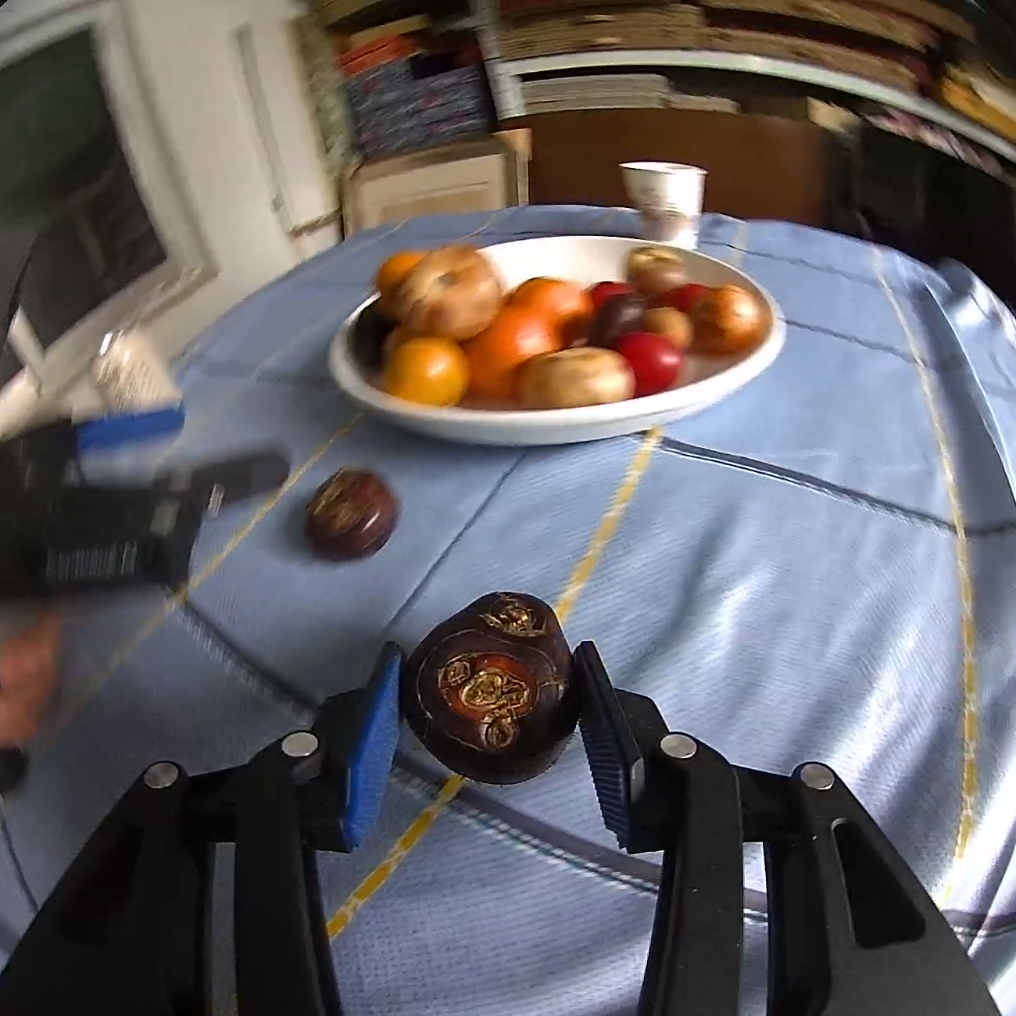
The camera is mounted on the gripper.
the dark brown fruit at [490, 696] width estimate: 4.1 cm
the small red fruit at [651, 354] camera distance: 19.6 cm
the white oval bowl vs the dark brown fruit at [490, 696] farther: the white oval bowl
